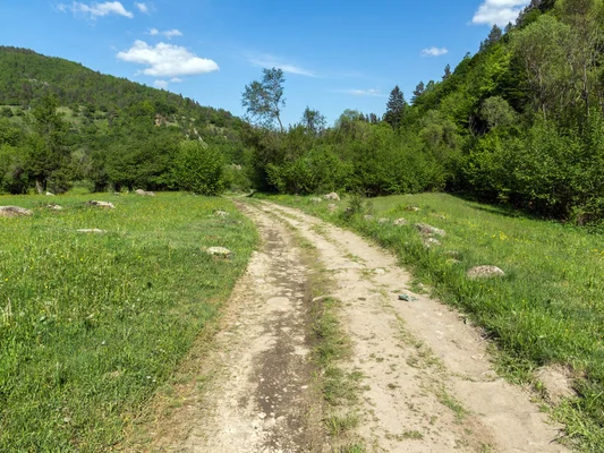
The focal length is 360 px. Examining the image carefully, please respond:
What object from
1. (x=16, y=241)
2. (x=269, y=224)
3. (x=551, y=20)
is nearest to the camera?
(x=16, y=241)

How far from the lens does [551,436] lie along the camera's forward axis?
4.15 meters

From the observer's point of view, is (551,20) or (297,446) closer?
(297,446)

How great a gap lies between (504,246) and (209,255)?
10.5 m

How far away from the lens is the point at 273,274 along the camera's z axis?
429 inches

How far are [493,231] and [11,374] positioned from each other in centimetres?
1890

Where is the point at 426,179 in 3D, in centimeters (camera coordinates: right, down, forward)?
(1657, -626, 4833)

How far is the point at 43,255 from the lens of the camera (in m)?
8.47

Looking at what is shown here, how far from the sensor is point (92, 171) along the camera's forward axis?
72489 millimetres

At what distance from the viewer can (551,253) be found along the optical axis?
42.0 feet

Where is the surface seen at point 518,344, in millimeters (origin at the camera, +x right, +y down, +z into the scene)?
(3566, 1951, 5998)

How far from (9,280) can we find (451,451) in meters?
7.82

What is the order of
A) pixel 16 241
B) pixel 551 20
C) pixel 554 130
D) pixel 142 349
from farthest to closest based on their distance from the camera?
pixel 551 20 → pixel 554 130 → pixel 16 241 → pixel 142 349

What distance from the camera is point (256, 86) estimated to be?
50.0 meters

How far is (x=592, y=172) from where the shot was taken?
2520 cm

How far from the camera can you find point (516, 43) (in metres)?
43.8

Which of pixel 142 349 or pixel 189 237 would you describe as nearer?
pixel 142 349

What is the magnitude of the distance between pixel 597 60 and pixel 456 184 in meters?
20.9

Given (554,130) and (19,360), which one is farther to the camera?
(554,130)

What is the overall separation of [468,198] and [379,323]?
44.5 meters

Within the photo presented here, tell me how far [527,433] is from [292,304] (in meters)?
5.10

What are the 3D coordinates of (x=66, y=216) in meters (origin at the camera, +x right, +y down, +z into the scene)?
(-11.58, -0.48, 17.77)

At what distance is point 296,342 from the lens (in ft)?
21.3
